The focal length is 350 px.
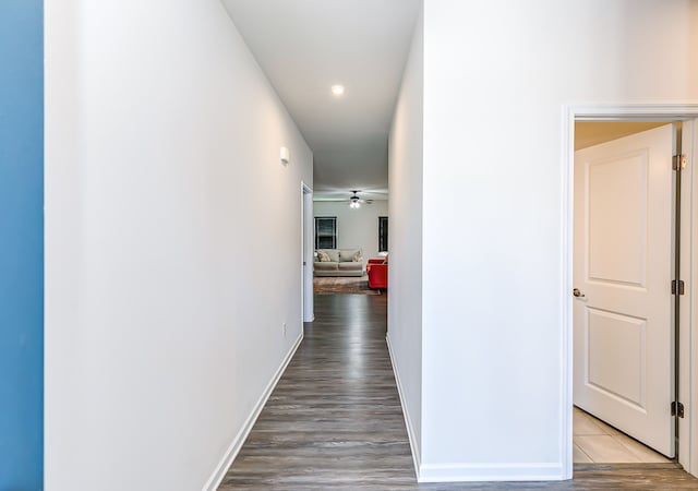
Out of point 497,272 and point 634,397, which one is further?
point 634,397

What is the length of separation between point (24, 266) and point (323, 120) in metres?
3.49

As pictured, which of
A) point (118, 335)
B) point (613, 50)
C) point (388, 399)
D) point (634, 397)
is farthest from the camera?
point (388, 399)

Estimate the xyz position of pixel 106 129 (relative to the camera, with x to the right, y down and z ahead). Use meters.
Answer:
(-0.74, -0.35, 1.07)

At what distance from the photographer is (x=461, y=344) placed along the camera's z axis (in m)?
1.87

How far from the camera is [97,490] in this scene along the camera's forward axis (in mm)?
1049

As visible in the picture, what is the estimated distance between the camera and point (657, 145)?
2.07 m

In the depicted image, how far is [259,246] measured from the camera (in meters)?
2.67

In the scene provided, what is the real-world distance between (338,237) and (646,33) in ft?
36.2

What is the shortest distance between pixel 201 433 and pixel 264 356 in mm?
1094

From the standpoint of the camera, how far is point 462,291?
187cm

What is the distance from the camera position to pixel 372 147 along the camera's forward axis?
520 centimetres

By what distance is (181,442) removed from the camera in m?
1.51

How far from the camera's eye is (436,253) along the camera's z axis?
1.87 meters

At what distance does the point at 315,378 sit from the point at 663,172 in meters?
2.94

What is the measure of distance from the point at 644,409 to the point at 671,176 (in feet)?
4.59

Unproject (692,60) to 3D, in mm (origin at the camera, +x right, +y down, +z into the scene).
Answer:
(1770, -954, 1825)

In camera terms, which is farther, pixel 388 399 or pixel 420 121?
pixel 388 399

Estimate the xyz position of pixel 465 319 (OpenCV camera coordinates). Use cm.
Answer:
(61, 39, 187)

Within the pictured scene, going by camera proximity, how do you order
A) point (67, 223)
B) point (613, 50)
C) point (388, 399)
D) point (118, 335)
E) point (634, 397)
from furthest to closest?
point (388, 399), point (634, 397), point (613, 50), point (118, 335), point (67, 223)

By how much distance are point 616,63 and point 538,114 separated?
0.47 m

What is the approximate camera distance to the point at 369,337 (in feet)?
15.1

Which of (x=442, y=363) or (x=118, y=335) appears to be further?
(x=442, y=363)
